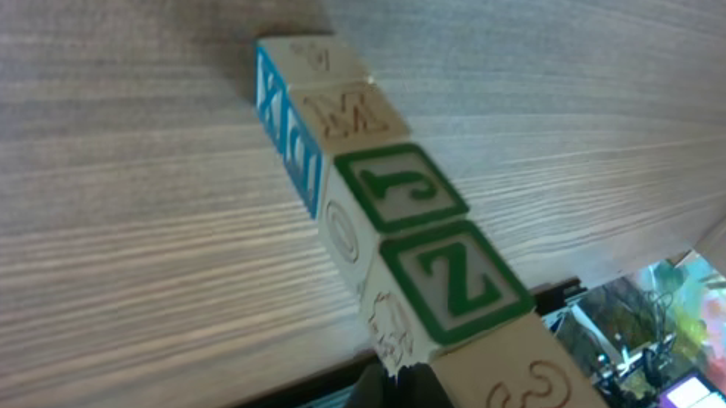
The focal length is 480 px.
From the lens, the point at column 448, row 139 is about 9.9 in away.
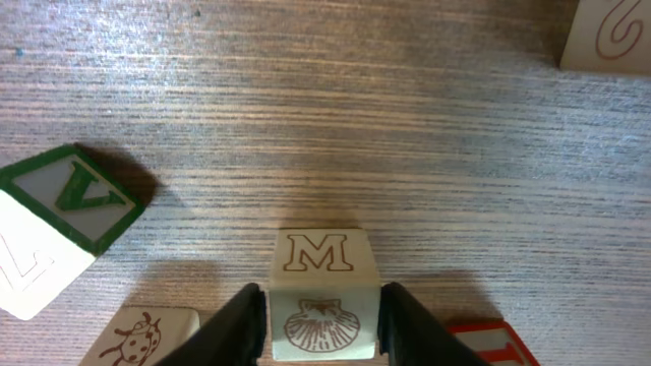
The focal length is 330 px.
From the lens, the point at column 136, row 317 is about 4.7 in away.
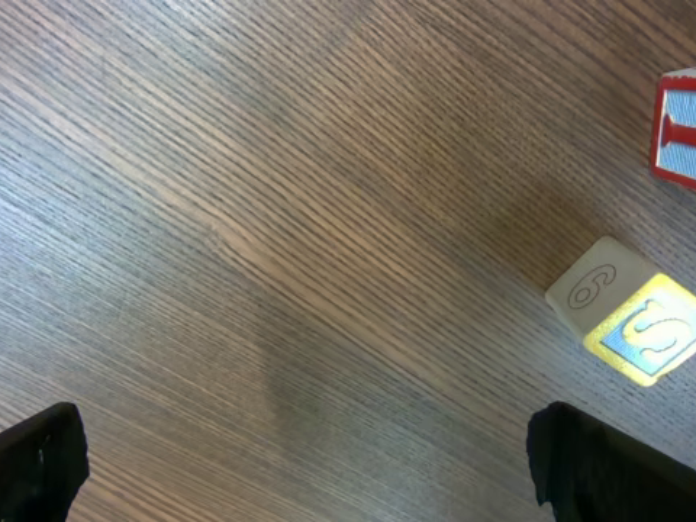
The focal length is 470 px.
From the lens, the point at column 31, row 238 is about 6.5 in away.
